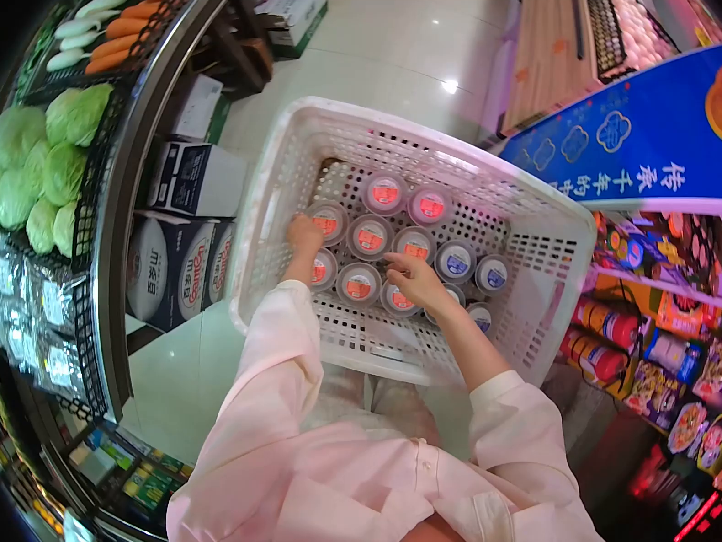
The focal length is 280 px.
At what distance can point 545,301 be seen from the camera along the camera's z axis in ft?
1.53

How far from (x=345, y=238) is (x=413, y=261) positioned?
8.20 inches

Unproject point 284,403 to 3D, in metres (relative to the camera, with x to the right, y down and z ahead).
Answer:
(-0.069, 0.116, 0.223)

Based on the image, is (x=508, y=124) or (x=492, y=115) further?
(x=492, y=115)

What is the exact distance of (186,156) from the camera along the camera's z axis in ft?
2.52

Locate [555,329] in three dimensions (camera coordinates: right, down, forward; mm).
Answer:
(350, 103, 410)

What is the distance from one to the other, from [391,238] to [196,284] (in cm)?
75.8

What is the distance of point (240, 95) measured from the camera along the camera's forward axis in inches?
40.26

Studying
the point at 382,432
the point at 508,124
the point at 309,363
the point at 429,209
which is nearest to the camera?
the point at 309,363

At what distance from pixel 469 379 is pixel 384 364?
13.4cm

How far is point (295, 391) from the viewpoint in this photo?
10.03 inches

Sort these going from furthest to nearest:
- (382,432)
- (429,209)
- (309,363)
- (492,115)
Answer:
(492,115)
(429,209)
(382,432)
(309,363)

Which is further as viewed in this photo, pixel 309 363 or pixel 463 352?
pixel 463 352

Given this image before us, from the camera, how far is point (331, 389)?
2.052 feet

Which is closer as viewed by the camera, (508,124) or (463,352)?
(463,352)

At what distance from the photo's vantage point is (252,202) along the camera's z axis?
370mm

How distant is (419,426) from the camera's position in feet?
1.74

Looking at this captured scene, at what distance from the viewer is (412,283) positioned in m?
0.41

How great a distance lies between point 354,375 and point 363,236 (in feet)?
1.22

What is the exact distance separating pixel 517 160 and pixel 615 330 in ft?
2.42

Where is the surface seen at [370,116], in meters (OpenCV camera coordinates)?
(0.010, -0.216, 0.349)

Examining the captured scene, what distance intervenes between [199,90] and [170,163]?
0.32 meters

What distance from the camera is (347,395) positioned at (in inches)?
24.67
